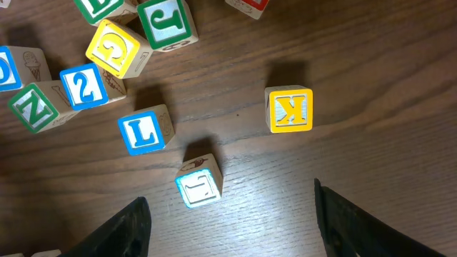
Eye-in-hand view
The direct distance between the yellow block seen at column 113, row 48 and the cube seen at column 288, row 98 works out to 0.13 metres.
A gripper closing on the cube seen at column 288, row 98 needs an opening of about 0.03 metres.
Measured from the camera, the yellow block seen at column 113, row 48 is 0.16 metres away.
To fit around the yellow block seen at column 113, row 48, the fingers should spread 0.03 metres.
